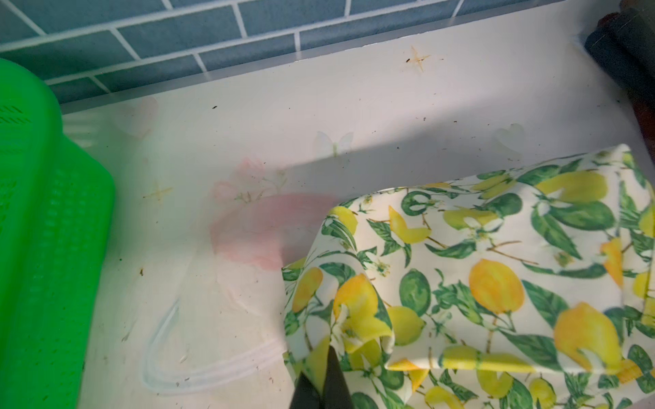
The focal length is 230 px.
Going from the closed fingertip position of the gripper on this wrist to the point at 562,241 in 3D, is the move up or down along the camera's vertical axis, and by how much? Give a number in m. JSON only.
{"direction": "up", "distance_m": 0.042}

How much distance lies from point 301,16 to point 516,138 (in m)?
0.275

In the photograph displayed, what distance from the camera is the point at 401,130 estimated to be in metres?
0.259

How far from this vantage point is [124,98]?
0.287 meters

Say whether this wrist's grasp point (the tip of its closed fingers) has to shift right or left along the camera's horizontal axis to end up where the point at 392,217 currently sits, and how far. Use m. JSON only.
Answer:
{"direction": "right", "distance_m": 0.060}

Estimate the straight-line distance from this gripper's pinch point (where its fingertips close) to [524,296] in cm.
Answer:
11.7

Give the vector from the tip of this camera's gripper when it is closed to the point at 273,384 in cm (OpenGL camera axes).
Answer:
(-4.0, -8.6, -11.4)

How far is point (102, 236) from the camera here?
22.3 cm

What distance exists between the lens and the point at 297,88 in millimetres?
271

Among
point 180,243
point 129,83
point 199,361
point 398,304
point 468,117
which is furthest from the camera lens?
point 129,83

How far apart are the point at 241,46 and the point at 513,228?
0.325 meters

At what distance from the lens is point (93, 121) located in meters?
0.264

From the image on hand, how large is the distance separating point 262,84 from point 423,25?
0.228 metres

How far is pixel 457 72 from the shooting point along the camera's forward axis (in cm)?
27.4

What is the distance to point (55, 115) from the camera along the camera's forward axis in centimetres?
16.3

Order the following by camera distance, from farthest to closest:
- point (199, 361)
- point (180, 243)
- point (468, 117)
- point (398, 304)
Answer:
point (468, 117)
point (180, 243)
point (199, 361)
point (398, 304)

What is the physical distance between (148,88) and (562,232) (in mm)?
417

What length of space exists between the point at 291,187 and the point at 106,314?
0.213 meters

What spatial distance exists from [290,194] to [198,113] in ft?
0.470

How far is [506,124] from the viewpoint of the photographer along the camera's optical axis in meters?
0.259

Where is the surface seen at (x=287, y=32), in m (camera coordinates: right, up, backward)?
(-0.039, 0.215, -0.276)

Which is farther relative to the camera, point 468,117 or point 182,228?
point 468,117

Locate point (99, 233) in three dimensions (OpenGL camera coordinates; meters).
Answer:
(-0.210, -0.009, -0.218)

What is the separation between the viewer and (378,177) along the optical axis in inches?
9.75

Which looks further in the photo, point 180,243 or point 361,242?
point 180,243

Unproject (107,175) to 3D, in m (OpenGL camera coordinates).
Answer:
(-0.210, 0.045, -0.228)
